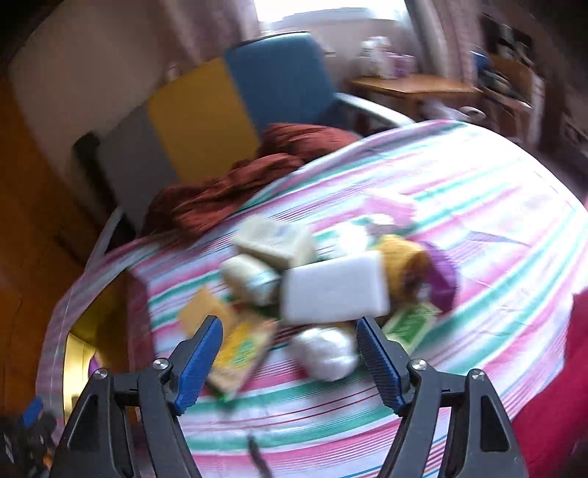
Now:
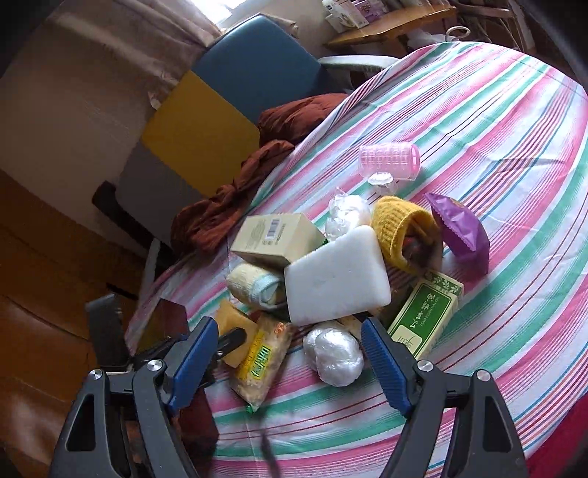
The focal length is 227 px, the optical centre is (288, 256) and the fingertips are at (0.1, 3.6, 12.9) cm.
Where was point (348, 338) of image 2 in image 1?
[346, 339]
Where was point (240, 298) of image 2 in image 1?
[232, 287]
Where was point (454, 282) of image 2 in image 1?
[432, 308]
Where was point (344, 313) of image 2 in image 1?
[344, 318]
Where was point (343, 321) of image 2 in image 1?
[337, 325]
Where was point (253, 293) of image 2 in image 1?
[249, 285]
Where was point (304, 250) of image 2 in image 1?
[307, 259]
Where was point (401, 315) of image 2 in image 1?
[387, 326]
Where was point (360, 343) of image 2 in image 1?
[357, 344]
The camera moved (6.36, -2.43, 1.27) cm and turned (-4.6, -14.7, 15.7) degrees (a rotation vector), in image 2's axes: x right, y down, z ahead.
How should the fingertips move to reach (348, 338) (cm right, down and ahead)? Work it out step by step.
Same point in image 1: (346, 339)
Lens distortion: small
Corrected for the turn = (346, 339) rotated by (4.6, 14.7, -15.7) degrees = (432, 299)
Disparity in x = 432 - 348 = 84 px
Pixels from centre = 432 - 288 = 144 px
Depth = (focal length * move right - pixels from centre * move ahead) / disparity = (227 * 6.36 - 144 * 1.27) / 84 = (1443.72 - 182.88) / 84 = 1260.84 / 84 = 15.0 cm
Right of the camera: about 4.2 cm
Down from the camera: about 5.8 cm
Offset = (right, down, depth) - fingertips = (4.2, 5.8, 15.0) - (0.1, 3.6, 12.9) = (4.1, 2.2, 2.1) cm
Between the fingers? no
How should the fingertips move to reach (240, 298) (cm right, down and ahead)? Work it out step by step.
Same point in image 1: (232, 287)
Lens distortion: small
Corrected for the turn = (232, 287) rotated by (4.6, 14.7, -15.7) degrees = (298, 274)
Disparity in x = 298 - 240 = 58 px
Pixels from centre = 298 - 288 = 10 px
Depth = (focal length * move right - pixels from centre * move ahead) / disparity = (227 * 6.36 - 10 * 1.27) / 58 = (1443.72 - 12.7) / 58 = 1431.02 / 58 = 24.7 cm
Right of the camera: about -5.4 cm
Down from the camera: about 4.6 cm
Offset = (right, down, depth) - fingertips = (-5.4, 4.6, 24.7) - (0.1, 3.6, 12.9) = (-5.5, 1.0, 11.8) cm
Between the fingers? no
